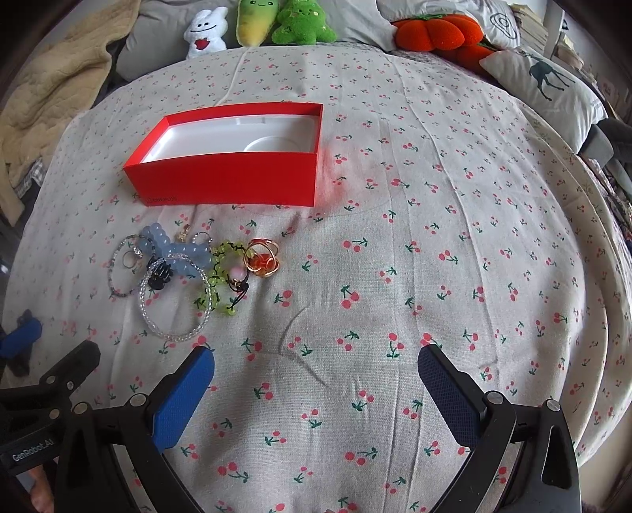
The open red box at (233, 173): more than 0.3 metres from the lens or not? Yes or no? Answer: No
Can you tell how far the black clip at (158, 274) is from the camera? I need it in m. Number only. Answer: 0.158
Straight-line distance, the black clip at (158, 274) to the open red box at (233, 173)? I need it in m. Number only. Answer: 0.096
Say the depth of the point at (151, 246). I need it in m. Number only. Answer: 0.176
